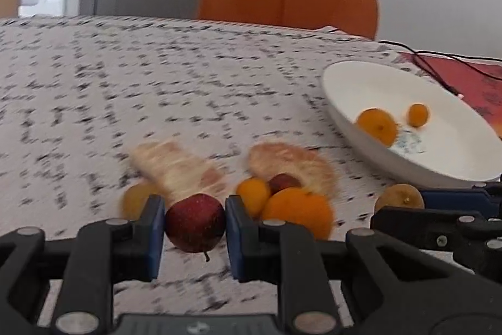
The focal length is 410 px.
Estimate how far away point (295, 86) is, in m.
0.42
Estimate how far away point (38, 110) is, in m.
0.30
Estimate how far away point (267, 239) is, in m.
0.10
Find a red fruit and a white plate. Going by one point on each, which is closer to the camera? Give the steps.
Red fruit: at (193, 220), depth: about 13.1 cm
White plate: at (456, 149), depth: about 35.5 cm
Comparison: 13.1 < 35.5
Closer: red fruit
